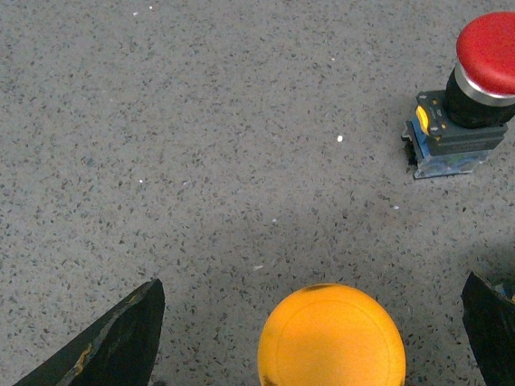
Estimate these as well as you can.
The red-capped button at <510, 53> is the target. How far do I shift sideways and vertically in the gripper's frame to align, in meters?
0.080 meters to the right; 0.054 meters up
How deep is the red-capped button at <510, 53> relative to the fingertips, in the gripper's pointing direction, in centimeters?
6.8 centimeters
